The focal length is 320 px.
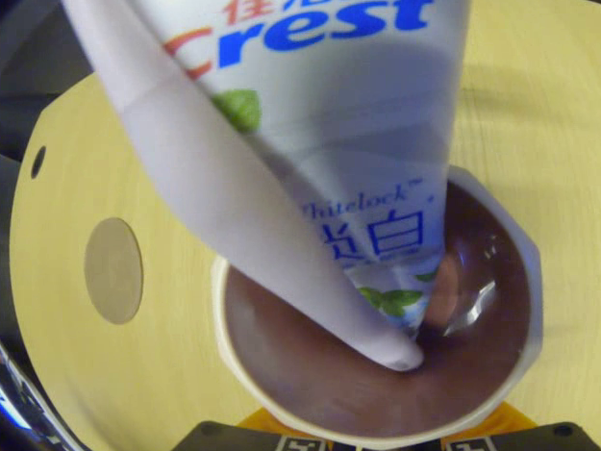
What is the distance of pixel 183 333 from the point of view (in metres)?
0.21

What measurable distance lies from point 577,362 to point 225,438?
203mm

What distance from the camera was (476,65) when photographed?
7.04 inches

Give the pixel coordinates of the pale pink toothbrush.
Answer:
(202, 174)

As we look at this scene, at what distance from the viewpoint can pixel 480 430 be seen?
0.06 meters

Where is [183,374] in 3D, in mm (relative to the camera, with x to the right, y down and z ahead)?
(-96, 120, 201)

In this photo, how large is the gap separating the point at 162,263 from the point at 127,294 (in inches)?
2.10

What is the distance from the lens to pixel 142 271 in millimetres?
227

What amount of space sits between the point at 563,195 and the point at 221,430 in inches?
8.64

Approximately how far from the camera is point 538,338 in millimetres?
55

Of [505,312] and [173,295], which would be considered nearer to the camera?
[505,312]

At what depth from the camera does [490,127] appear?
0.552 ft

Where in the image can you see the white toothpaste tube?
[338,95]

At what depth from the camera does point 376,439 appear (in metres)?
0.06

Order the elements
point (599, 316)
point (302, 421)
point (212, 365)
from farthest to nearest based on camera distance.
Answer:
point (212, 365), point (599, 316), point (302, 421)

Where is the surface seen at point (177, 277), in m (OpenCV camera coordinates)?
(-0.091, 0.039, 0.214)

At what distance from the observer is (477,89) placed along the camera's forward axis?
6.91 inches

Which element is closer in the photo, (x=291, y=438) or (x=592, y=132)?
(x=291, y=438)

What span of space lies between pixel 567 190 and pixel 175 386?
1.054 feet

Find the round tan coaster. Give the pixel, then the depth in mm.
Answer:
(113, 269), 239 mm
